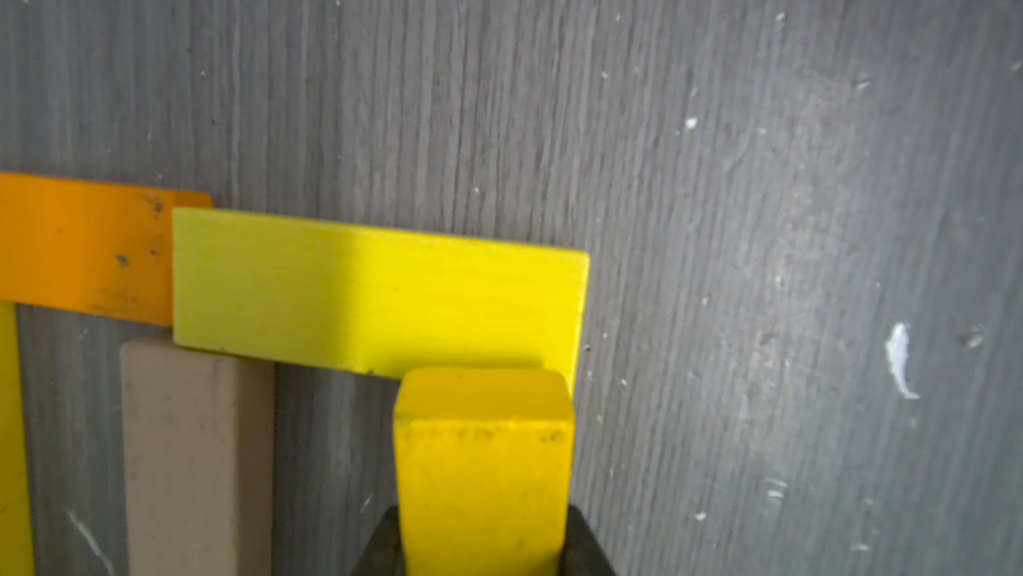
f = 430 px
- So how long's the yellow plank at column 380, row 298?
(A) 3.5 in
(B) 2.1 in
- (A)
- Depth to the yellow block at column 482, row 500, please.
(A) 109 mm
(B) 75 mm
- (B)
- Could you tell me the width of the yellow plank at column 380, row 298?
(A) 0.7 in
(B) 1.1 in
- (B)
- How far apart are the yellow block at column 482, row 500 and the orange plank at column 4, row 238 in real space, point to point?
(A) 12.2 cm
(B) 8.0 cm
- (A)
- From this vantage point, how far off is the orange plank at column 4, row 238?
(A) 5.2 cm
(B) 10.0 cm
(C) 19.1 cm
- (B)
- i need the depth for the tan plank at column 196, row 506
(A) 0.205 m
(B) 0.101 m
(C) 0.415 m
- (B)
